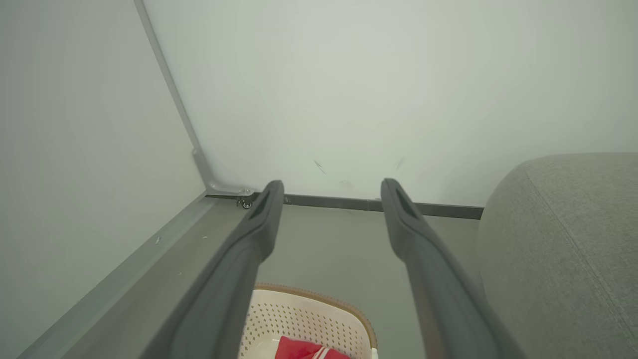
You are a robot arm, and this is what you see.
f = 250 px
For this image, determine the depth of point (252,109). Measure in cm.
About 83.2 cm.
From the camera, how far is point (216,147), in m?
About 0.973 m.
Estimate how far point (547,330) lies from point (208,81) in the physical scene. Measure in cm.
About 100.8 cm.
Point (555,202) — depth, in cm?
About 32.8 cm.
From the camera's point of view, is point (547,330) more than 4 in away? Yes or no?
Yes.
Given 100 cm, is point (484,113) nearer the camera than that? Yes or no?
Yes.
